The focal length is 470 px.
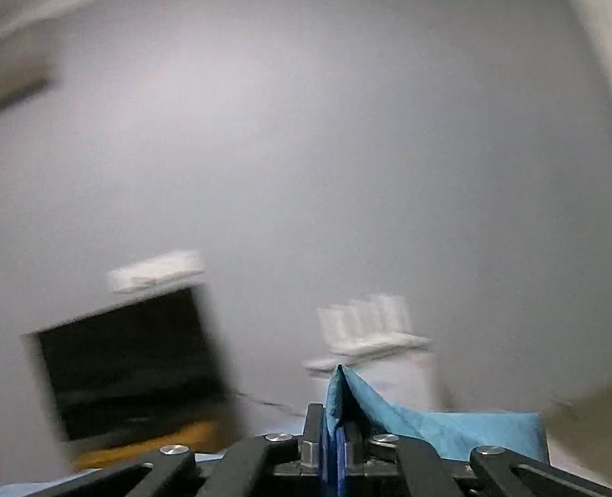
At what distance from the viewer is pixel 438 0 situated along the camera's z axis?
2.183m

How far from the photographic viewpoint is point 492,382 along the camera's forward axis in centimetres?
190.9

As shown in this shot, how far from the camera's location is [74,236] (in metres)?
2.053

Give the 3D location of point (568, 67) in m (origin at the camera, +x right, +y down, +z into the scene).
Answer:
(1.349, -0.986, 2.136)

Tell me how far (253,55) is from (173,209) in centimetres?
81.4

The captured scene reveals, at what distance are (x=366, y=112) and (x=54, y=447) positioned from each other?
2.107m

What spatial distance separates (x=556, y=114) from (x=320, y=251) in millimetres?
1360

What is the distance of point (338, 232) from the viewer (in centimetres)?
201.9

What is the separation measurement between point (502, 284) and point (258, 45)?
155.8 cm

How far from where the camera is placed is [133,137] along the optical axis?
2.106m

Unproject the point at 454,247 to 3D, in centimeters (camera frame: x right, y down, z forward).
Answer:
(63.0, -1.3, 199.6)

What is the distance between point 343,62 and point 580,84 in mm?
1242

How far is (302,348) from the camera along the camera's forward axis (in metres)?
1.949

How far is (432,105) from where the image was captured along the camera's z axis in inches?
82.57

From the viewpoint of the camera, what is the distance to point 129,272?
2.027 metres

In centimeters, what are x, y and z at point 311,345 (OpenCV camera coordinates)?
(2.3, 39.5, 195.0)

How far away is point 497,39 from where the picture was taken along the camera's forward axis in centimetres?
215.2

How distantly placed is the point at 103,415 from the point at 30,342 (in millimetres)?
582
